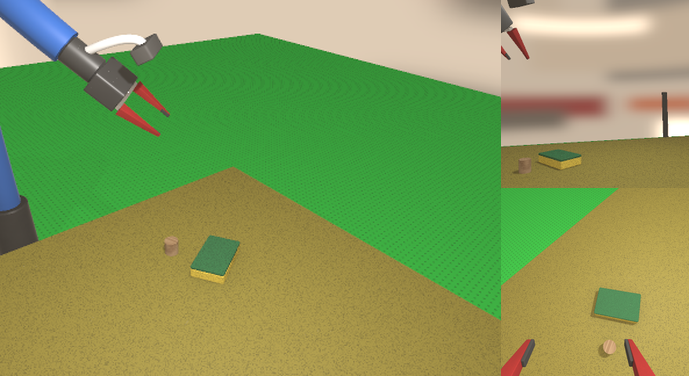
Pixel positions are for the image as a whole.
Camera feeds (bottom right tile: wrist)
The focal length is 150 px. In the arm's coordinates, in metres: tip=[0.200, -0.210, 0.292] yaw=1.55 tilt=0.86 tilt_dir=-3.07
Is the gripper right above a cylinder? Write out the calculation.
Cylinder: pixel (609, 347)
Spot straight below the gripper: (601, 349)
Error right in the image ≈ 0.020 m
Error up in the image ≈ 0.004 m
Image right, in the arm's axes = (cos(yaw), sin(yaw)) = (cos(1.55), sin(1.55)) = (0.021, 1.000)
Image up, in the arm's axes = (-sin(yaw), cos(yaw)) = (-1.000, 0.021)
Move = error right * image right + error up * image up = 0.020 * (0.021, 1.000) + 0.004 * (-1.000, 0.021) = (-0.004, 0.020) m
Target = tip + move = (0.200, -0.210) + (-0.004, 0.020) = (0.196, -0.190) m
Length of the move = sqrt((-0.004)^2 + 0.020^2) = 0.02040 m
Lined up (within 0.02 m)? 0.02040 >= 0.02, so no
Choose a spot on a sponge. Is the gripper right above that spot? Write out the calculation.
Sponge: pixel (617, 305)
Spot straight below the gripper: (601, 349)
Error right in the image ≈ 0.045 m
Error up in the image ≈ 0.096 m
Image right, in the arm's axes = (cos(yaw), sin(yaw)) = (cos(1.55), sin(1.55)) = (0.021, 1.000)
Image up, in the arm's axes = (-sin(yaw), cos(yaw)) = (-1.000, 0.021)
Move = error right * image right + error up * image up = 0.045 * (0.021, 1.000) + 0.096 * (-1.000, 0.021) = (-0.095, 0.047) m
Target = tip + move = (0.200, -0.210) + (-0.095, 0.047) = (0.105, -0.163) m
Length of the move = sqrt((-0.095)^2 + 0.047^2) = 0.106 m
Lined up (within 0.02 m)? 0.106 >= 0.02, so no
